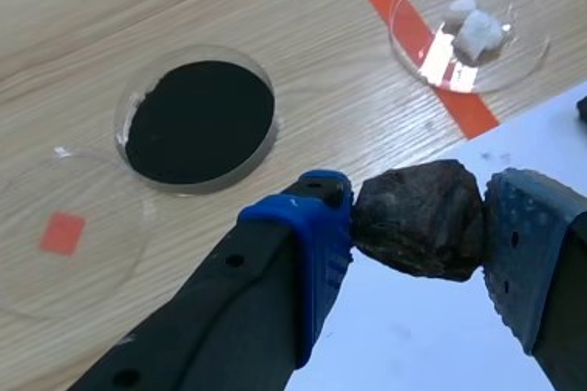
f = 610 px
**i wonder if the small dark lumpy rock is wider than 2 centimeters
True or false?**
true

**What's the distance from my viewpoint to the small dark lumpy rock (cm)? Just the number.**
13.4

